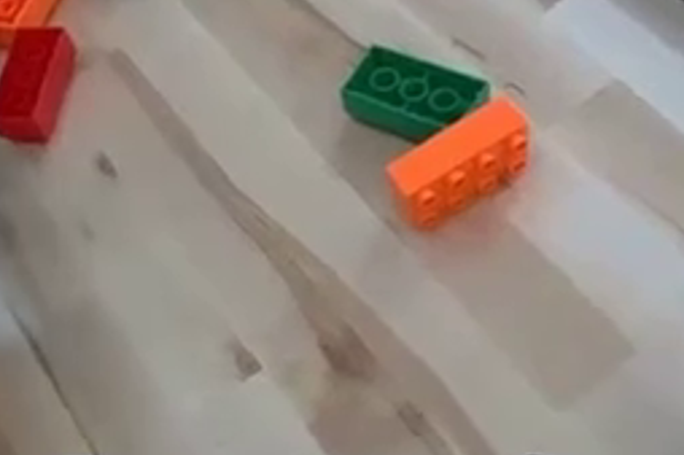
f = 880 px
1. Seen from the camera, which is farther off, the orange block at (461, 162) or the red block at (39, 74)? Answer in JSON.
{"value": "red block"}
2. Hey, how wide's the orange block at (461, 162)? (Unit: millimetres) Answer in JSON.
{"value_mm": 37}
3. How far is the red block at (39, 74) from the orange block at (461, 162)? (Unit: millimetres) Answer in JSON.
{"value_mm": 243}
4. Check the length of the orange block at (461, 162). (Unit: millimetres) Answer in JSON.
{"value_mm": 66}
